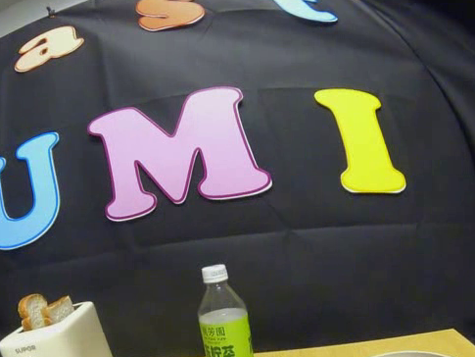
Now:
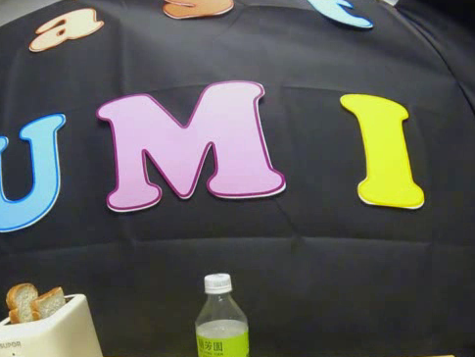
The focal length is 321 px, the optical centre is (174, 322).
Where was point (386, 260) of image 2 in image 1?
[376, 245]
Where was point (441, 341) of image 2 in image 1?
[440, 317]
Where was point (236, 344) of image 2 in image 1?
[237, 328]
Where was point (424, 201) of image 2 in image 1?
[406, 184]
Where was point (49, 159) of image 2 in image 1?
[47, 176]
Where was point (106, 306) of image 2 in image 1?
[113, 312]
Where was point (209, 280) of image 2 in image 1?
[206, 271]
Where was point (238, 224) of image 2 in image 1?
[231, 223]
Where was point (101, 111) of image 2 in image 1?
[91, 126]
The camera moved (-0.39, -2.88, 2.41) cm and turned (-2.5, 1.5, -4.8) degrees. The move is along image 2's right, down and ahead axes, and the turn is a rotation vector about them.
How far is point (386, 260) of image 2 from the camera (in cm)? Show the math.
Same point in image 1: (376, 245)
Lens distortion: too large to triangulate
Depth ≈ 50.8 cm
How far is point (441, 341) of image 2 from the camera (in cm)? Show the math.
Same point in image 1: (440, 317)
Lens distortion: too large to triangulate
Depth ≈ 53.1 cm
